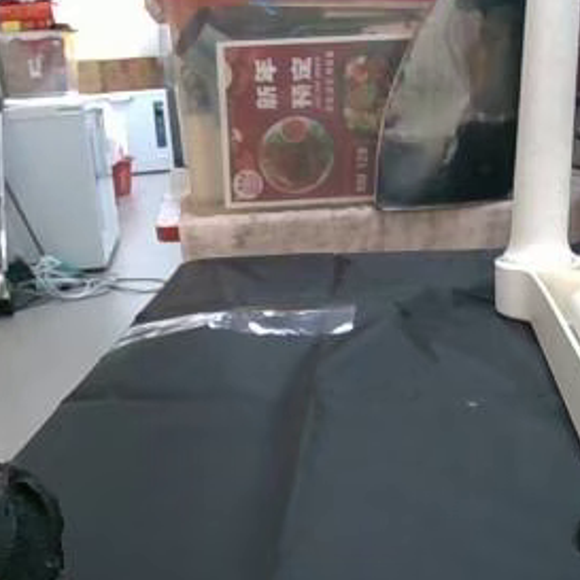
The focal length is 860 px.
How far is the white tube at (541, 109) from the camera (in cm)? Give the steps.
Real size ≈ 3.5 cm
Endpoints: (520, 108), (575, 113)
Size in the image = √((575 - 520)² + (113 - 108)²) = 55 px
Distance = focal length × real size / size in the image = 860 × 3.5 / 55 = 54.7 cm
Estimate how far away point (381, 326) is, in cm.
57.2
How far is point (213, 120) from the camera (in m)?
1.018
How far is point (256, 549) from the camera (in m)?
0.327
